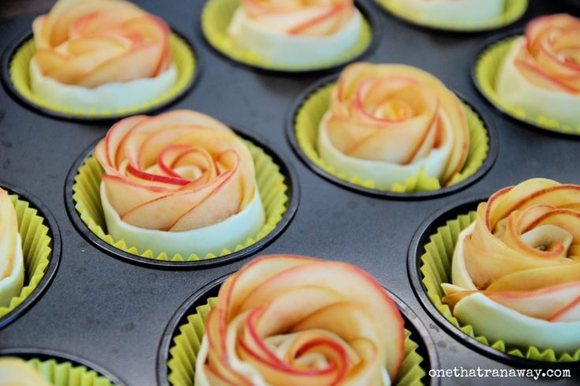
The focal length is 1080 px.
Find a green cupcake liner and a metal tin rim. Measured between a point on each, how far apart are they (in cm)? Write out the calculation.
Green cupcake liner: at (98, 222), depth ≈ 34.3 cm
Metal tin rim: at (201, 262), depth ≈ 31.7 cm
Offset across the image ≈ 3.7 cm
Depth offset = 34.3 − 31.7 = 2.6 cm
Total distance = √(offset across the image² + depth offset²) = √(3.7² + 2.6²) = 4.5 cm
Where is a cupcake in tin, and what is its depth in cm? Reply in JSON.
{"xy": [391, 130], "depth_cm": 34.9}
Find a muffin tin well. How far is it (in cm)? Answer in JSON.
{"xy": [268, 186], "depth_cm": 35.4}
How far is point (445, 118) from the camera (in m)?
0.364
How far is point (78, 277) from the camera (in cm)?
31.3
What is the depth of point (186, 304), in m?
0.305
